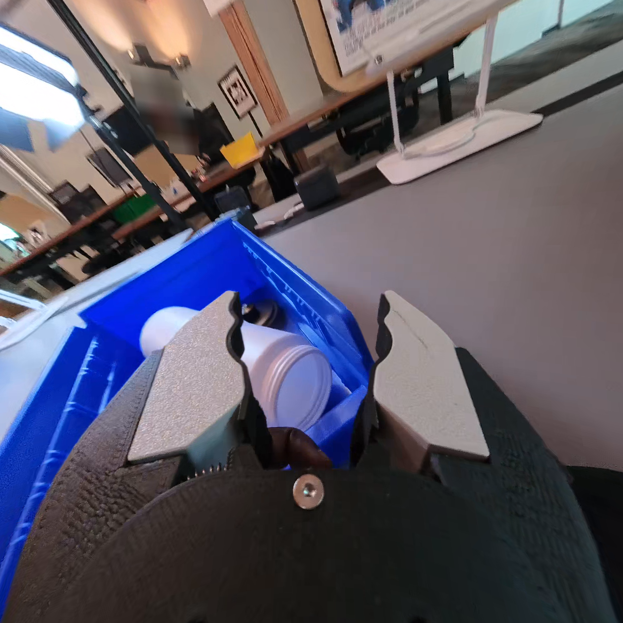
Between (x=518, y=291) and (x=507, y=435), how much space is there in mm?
190

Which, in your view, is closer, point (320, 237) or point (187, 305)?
point (187, 305)

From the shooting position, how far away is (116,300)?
0.314 metres

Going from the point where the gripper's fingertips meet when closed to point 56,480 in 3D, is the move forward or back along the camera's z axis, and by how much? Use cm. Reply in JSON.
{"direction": "back", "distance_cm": 8.8}

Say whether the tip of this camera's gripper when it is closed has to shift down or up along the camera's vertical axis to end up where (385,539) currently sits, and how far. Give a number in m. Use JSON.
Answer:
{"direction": "down", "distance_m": 0.048}

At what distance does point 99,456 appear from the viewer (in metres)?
0.059

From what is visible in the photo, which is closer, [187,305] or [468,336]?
[468,336]

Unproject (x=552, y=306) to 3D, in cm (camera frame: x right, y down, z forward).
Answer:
(17.3, -0.4, 18.7)

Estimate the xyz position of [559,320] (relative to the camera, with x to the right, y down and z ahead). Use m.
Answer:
(0.169, 0.006, 0.178)

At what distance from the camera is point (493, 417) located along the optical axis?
0.218 feet

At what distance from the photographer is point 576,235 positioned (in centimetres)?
22.1

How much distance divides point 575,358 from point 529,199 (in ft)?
0.662

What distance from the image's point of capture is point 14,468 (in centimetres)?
15.6

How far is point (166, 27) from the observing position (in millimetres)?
4684

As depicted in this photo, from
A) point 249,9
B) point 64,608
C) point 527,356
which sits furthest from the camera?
point 249,9

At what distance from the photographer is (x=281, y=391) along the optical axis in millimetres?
160

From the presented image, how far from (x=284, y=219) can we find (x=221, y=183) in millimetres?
1399

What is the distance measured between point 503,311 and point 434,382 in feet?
0.551

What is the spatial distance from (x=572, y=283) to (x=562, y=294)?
0.045ft

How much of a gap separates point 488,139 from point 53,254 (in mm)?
2732

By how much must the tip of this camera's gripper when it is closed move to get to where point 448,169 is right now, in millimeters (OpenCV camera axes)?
(211, -209, 258)

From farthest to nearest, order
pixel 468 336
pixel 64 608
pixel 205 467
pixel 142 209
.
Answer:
pixel 142 209 → pixel 468 336 → pixel 205 467 → pixel 64 608

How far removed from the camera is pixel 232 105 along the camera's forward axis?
239.4 cm

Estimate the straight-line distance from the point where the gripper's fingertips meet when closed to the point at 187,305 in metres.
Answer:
0.276

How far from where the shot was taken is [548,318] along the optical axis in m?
0.183

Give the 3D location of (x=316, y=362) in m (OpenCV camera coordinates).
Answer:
(0.003, 0.035, 0.177)
